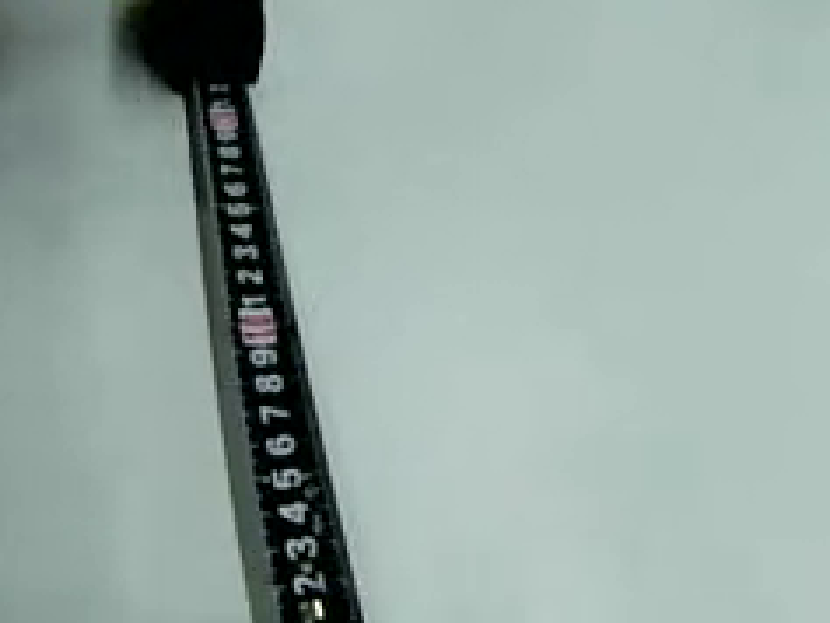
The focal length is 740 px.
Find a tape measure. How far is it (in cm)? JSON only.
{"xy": [281, 484], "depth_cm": 18.7}
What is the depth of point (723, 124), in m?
0.293
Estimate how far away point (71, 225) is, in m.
0.245
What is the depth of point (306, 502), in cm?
18.5
